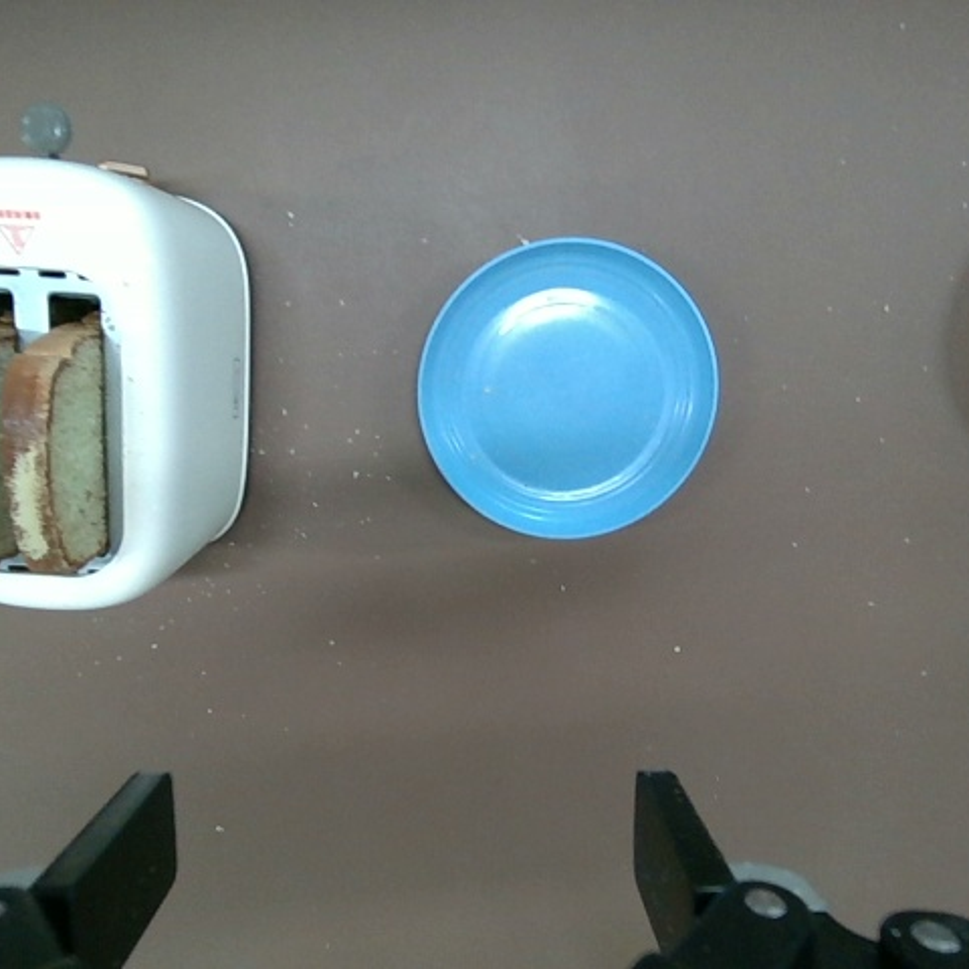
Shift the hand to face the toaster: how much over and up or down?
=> Needs 0.184m left and 0.161m up to point at the toaster.
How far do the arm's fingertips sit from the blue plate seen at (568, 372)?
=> 0.403m away.
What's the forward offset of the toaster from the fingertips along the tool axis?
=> Looks like 0.210m.
